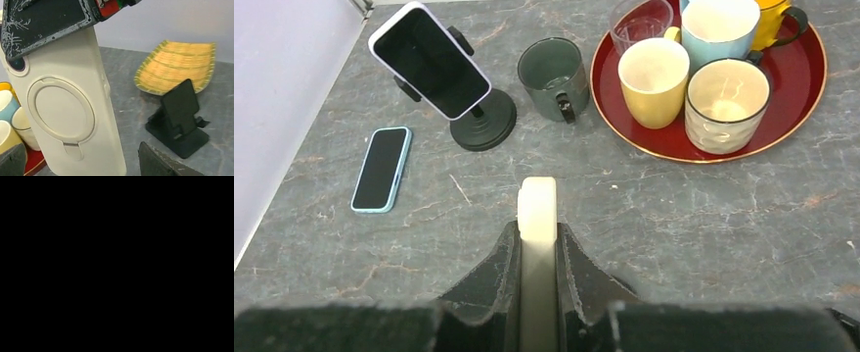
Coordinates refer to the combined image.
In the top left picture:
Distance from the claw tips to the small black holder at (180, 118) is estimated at 31 cm.
